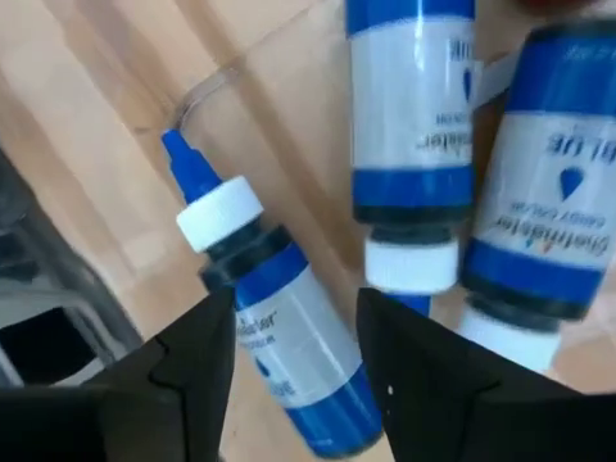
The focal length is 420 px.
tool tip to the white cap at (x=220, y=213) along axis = 1.0 in
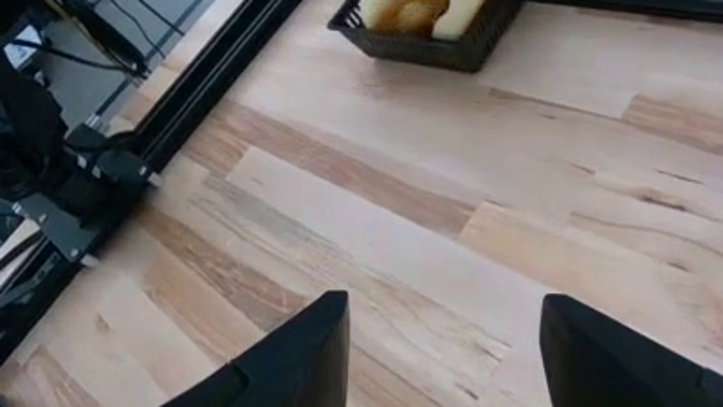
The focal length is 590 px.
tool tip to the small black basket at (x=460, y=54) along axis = 16.0 in
